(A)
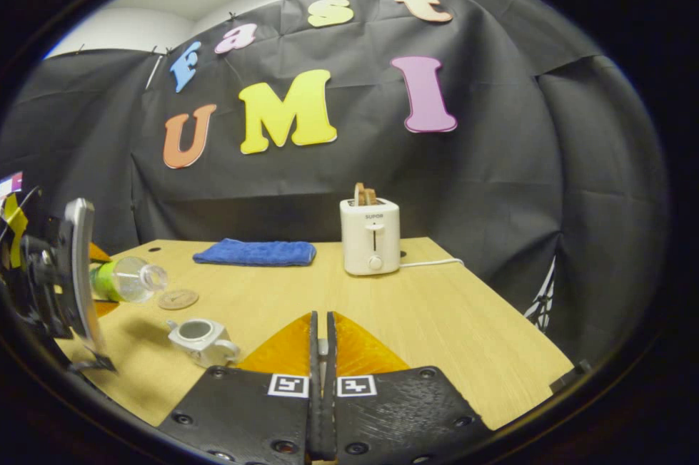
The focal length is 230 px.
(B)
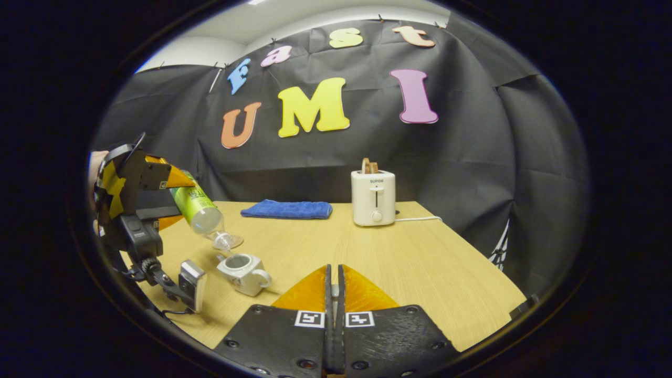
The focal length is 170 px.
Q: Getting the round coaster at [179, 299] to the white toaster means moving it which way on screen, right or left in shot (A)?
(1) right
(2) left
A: (1)
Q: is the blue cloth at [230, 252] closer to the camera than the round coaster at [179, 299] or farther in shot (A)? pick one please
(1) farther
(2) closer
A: (1)
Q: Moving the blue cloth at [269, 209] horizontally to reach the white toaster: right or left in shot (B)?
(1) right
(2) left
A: (1)
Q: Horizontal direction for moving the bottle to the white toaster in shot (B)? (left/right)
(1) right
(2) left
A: (1)
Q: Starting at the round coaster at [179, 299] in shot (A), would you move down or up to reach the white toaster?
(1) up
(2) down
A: (1)
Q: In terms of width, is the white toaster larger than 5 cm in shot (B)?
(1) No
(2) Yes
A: (2)
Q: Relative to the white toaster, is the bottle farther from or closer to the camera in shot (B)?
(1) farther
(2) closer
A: (2)
